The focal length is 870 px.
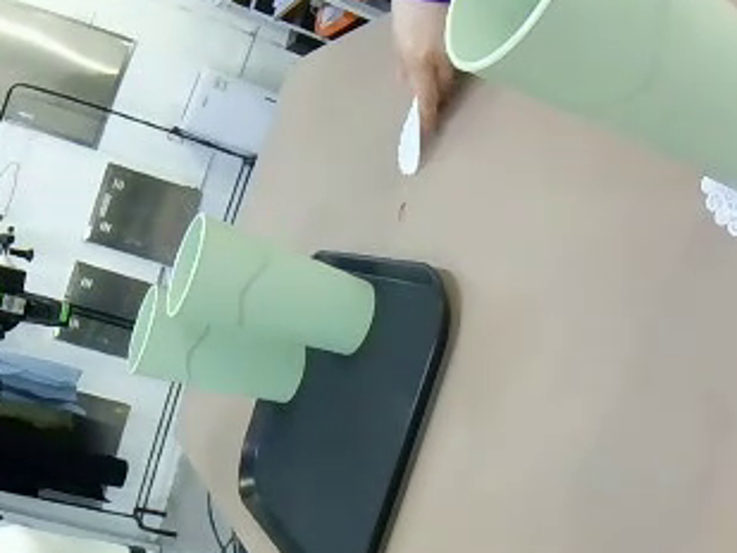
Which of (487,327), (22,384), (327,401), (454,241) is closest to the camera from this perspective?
(487,327)

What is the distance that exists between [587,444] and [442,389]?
0.169 meters

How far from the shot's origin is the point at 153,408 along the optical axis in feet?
14.401

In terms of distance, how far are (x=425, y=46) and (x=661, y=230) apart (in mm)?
346

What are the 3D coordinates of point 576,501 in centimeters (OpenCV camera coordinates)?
(10.6, 11.3, 42.1)

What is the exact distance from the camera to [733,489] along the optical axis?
33.3 cm

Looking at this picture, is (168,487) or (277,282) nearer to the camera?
(277,282)

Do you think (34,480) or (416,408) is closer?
(416,408)

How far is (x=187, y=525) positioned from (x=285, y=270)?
141.21 inches

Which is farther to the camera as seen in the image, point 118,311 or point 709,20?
point 118,311

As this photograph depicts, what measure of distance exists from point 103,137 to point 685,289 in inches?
167.03

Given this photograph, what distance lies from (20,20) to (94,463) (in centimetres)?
232.5

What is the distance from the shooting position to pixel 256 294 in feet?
2.196

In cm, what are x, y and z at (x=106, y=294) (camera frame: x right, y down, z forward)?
(-133.9, 6.8, 430.7)

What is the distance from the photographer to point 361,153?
0.878m

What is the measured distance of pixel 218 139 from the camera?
14.483 ft

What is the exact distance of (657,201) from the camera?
17.34 inches

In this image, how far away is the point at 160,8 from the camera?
4407 millimetres

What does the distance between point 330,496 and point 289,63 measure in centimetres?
422.0

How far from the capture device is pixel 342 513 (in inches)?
25.40

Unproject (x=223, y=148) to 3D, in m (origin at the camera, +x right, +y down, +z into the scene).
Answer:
(-0.752, -0.677, 4.465)

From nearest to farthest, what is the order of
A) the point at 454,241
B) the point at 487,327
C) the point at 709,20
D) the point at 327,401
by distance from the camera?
the point at 709,20
the point at 487,327
the point at 454,241
the point at 327,401

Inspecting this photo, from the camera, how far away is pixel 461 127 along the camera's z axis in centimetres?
68.9
